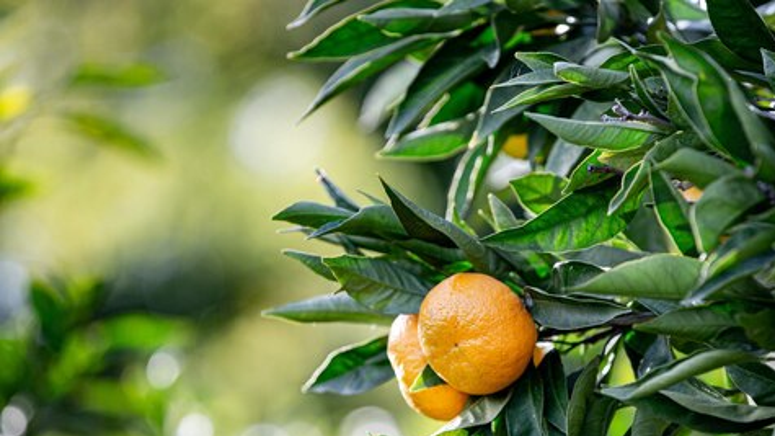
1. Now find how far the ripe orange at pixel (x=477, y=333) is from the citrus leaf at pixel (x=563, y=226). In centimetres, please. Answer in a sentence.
The citrus leaf at pixel (x=563, y=226) and the ripe orange at pixel (x=477, y=333) are 7.2 cm apart.
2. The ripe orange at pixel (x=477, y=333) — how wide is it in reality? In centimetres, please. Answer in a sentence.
To fit around the ripe orange at pixel (x=477, y=333), the fingers should spread 6.4 cm.
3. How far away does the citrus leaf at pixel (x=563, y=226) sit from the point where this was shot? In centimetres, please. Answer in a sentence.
From the viewpoint of this photo, the citrus leaf at pixel (x=563, y=226) is 91.8 cm away.
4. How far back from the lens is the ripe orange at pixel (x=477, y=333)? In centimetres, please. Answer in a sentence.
From the viewpoint of this photo, the ripe orange at pixel (x=477, y=333) is 90.5 cm away.
